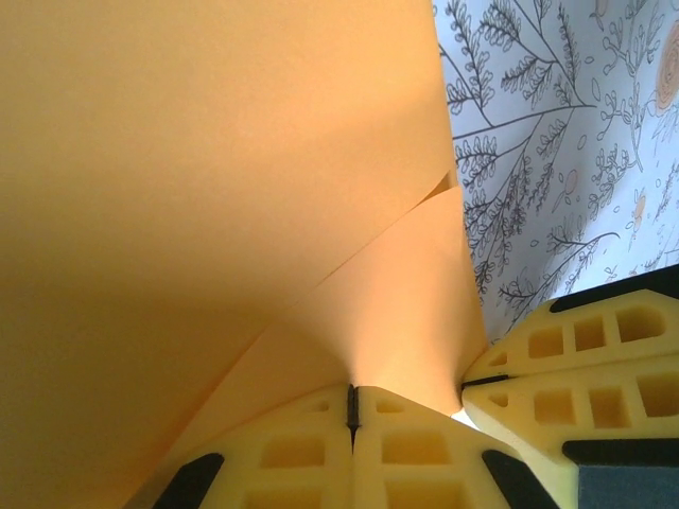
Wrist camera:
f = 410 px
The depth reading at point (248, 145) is 6cm.
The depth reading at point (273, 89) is 6cm.
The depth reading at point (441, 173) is 10cm.
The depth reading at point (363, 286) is 9cm.
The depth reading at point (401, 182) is 9cm.
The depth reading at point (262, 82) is 6cm.
